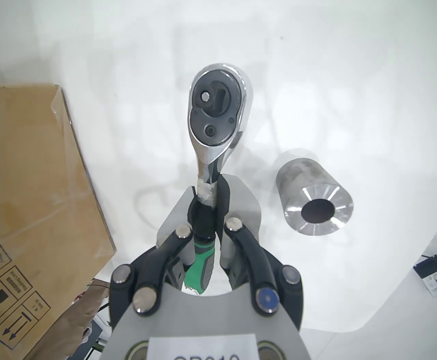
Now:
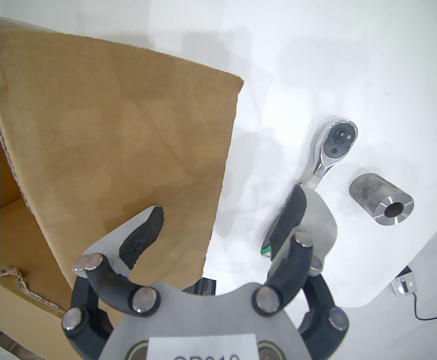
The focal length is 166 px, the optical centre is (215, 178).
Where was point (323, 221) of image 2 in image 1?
moved
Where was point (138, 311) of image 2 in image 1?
on the gripper
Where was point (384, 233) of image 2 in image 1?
[351, 241]
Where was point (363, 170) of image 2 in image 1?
[288, 156]
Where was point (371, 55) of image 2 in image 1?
out of view
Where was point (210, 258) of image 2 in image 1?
hidden
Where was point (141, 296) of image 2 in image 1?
on the gripper
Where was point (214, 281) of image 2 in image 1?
hidden
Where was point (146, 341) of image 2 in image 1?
on the gripper
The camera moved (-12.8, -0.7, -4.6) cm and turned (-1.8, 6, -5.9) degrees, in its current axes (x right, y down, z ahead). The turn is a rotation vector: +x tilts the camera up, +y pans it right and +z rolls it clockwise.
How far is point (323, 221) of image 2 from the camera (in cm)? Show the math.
Same point in image 1: it moved, so can't triangulate
Depth ≈ 8.1 cm
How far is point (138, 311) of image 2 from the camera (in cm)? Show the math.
Same point in image 1: it moves with the camera, so can't triangulate
Depth ≈ 5.3 cm
